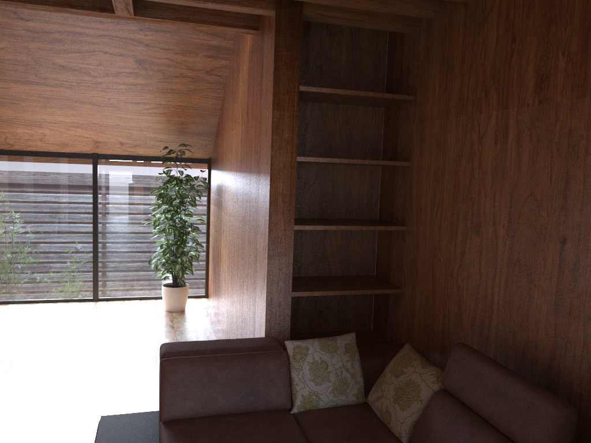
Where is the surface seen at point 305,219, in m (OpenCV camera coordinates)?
(0.01, -0.03, 3.20)

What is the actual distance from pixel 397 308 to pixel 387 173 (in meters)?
0.86

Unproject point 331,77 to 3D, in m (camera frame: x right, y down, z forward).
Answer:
(0.17, -0.93, 3.23)

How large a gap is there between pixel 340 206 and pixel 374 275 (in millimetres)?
530

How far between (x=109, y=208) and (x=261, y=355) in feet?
11.5

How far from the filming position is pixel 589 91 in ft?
5.81

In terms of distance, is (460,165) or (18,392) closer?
(460,165)

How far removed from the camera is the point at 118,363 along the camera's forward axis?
3.77 metres

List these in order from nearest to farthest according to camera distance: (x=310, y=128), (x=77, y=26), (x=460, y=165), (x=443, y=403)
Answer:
(x=443, y=403)
(x=460, y=165)
(x=310, y=128)
(x=77, y=26)

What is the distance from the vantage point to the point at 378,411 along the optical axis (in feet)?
7.84

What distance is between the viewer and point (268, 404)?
2.44m

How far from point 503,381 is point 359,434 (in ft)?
2.35

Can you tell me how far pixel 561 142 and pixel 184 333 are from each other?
353 cm

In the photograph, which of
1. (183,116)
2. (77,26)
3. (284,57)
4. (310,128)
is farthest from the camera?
(183,116)

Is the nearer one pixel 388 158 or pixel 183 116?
pixel 388 158

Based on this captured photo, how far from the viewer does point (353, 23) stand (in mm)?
2857

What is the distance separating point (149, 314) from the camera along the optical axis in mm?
5045

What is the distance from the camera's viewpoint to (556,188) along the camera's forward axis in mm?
1912

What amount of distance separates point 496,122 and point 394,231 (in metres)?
1.10

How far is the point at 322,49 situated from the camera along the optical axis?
319 cm

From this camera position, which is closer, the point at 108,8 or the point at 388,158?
the point at 108,8

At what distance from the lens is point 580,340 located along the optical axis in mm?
1800

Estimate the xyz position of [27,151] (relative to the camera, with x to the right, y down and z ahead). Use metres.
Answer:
(-2.75, -0.72, 5.10)
